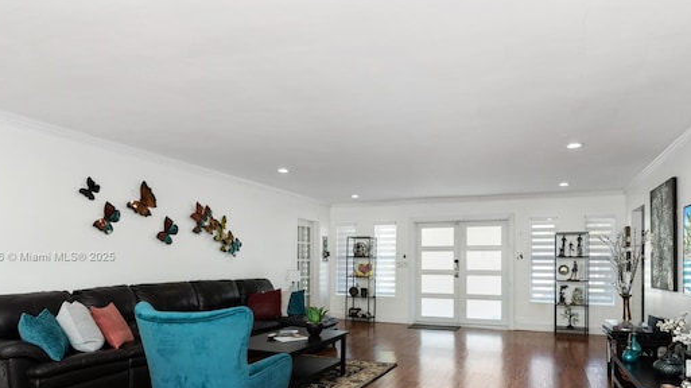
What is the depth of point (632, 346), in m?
4.021
